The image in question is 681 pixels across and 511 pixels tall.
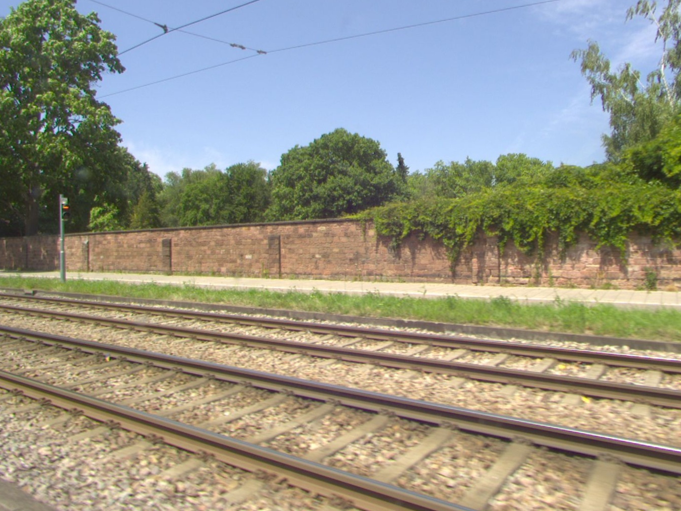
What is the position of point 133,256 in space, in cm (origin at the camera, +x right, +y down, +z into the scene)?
(-1013, 5, 2566)

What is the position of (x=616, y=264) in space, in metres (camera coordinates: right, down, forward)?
(7.12, 0.23, 12.14)

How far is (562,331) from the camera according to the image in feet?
24.1

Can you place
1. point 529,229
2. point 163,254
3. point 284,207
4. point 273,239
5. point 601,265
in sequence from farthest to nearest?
point 284,207, point 163,254, point 273,239, point 529,229, point 601,265

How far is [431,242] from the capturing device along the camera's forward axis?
49.9ft

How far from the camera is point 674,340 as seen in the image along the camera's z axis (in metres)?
6.45

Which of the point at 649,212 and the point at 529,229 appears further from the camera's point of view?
the point at 529,229

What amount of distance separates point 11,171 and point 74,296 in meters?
18.9

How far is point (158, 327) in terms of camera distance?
31.9 ft

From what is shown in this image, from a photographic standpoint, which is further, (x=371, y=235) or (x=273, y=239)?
(x=273, y=239)

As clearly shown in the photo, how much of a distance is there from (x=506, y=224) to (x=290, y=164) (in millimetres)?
58228

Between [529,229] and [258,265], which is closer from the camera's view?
[529,229]

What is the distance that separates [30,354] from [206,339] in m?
2.54

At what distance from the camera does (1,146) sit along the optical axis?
31253mm

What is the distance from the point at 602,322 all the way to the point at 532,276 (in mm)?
5997

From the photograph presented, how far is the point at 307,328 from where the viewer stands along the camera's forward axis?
940 centimetres

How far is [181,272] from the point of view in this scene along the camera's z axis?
912 inches

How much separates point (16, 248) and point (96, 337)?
29.3 metres

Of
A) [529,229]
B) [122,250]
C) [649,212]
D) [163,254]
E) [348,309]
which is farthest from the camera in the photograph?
[122,250]

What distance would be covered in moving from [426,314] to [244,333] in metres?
3.40

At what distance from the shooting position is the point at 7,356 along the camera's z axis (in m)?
7.94

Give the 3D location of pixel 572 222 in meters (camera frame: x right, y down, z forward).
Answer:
(6.13, -0.82, 12.49)

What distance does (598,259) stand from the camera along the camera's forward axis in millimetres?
12378
